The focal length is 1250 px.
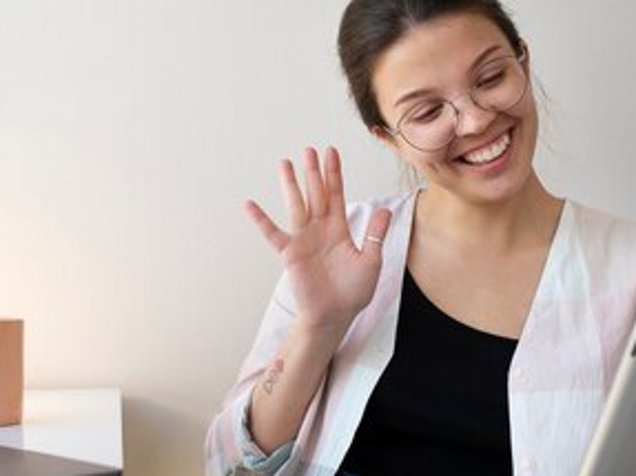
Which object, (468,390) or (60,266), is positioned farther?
(60,266)

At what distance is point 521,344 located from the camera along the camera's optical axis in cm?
141

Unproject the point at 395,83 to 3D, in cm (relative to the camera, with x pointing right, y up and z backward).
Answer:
(9, 18, -149)

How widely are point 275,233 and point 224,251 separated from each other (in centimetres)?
42

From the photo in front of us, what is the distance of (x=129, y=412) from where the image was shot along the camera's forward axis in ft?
5.86

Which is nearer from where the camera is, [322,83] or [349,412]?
[349,412]

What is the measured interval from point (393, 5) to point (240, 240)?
466 mm

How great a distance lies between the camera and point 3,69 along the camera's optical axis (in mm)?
1774

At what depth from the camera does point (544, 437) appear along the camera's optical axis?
1359mm

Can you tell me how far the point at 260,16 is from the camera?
5.95 feet

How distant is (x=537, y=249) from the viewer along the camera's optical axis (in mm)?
1547

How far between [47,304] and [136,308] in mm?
126

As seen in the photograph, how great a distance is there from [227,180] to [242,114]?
10cm

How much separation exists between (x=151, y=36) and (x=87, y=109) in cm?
14

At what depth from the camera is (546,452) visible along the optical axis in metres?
1.35

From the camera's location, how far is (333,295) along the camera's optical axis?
54.9 inches

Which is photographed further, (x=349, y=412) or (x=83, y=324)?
(x=83, y=324)

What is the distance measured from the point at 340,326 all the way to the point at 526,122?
1.11ft

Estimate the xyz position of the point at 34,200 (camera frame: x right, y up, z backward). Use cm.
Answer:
(-41, 5, -178)

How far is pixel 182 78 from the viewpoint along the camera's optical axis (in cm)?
180

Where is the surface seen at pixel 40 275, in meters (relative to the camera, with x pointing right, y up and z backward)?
(-0.40, -0.05, -1.78)
